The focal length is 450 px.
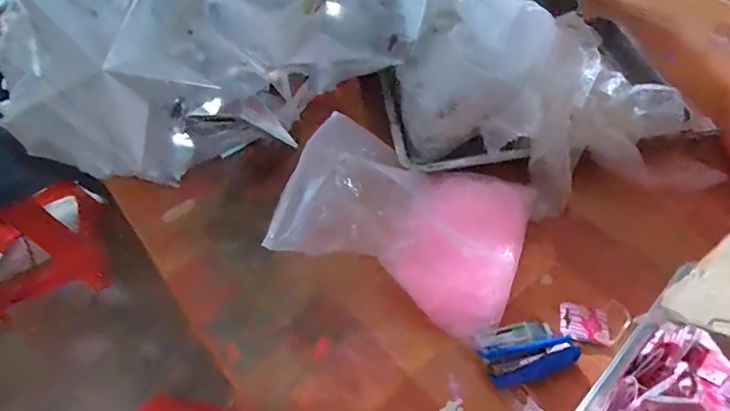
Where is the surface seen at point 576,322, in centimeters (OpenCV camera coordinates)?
(27.2, 15.0, 57.4)

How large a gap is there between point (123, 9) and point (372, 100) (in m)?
0.38

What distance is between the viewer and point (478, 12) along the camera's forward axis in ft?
2.11

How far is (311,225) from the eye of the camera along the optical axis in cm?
53.5

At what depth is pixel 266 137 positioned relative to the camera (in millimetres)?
761

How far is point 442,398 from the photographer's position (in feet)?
1.74

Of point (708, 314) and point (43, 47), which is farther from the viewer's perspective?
point (43, 47)

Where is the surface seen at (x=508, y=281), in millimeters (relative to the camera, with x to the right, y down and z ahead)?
(185, 98, 577)

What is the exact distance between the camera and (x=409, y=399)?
53.3 cm

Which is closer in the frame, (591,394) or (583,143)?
(591,394)

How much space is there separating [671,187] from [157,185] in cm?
79.8

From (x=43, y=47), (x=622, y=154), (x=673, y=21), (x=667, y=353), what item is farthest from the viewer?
(x=673, y=21)

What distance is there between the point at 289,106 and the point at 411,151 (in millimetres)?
211

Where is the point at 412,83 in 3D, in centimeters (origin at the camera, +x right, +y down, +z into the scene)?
(7.8, -20.1, 73.8)

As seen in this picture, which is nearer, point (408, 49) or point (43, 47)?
point (43, 47)

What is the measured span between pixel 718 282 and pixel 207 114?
2.079 ft

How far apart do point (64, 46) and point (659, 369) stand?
875 mm

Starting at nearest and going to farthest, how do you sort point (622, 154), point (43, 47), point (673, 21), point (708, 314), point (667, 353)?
point (708, 314), point (667, 353), point (43, 47), point (622, 154), point (673, 21)

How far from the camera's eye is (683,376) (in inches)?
18.08

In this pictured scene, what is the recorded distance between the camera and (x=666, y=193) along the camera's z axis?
0.68 meters

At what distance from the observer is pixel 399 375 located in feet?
1.78

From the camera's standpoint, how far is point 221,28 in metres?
0.60

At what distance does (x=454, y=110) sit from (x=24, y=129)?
2.062 ft
